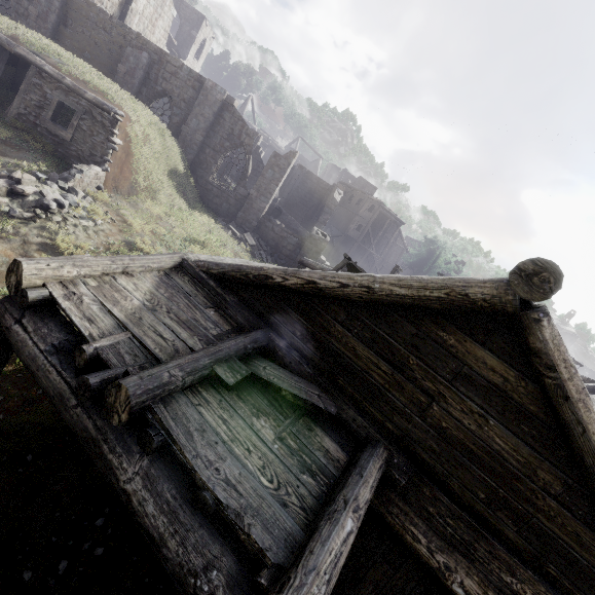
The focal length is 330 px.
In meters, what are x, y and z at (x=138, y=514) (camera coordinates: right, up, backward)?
(-1.39, -1.89, -2.98)

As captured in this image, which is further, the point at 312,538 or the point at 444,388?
the point at 444,388

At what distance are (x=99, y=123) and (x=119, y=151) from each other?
111cm

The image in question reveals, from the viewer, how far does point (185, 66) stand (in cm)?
1928

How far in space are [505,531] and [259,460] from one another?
296 cm

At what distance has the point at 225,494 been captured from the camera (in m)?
2.96

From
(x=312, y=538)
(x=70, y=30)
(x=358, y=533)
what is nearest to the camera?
(x=312, y=538)

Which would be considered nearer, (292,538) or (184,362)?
(292,538)

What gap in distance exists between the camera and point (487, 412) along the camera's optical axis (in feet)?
12.4

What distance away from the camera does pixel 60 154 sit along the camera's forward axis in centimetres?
1292

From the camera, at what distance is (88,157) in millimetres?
12909

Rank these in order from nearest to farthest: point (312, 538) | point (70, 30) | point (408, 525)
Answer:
point (312, 538)
point (408, 525)
point (70, 30)

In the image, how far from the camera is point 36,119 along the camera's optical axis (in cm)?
1271

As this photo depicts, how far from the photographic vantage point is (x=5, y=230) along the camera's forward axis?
29.3 ft

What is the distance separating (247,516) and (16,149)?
14825mm

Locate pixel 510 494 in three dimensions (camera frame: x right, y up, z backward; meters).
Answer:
(2.41, -2.23, -3.72)

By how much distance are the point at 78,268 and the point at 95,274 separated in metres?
0.22

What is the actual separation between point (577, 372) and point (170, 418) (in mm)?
4091

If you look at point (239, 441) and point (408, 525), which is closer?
point (239, 441)

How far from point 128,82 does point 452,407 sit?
944 inches

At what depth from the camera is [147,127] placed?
14.6 m

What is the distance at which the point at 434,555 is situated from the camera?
3.93 meters

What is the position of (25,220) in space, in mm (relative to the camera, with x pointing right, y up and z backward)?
(-7695, 2197, -9493)
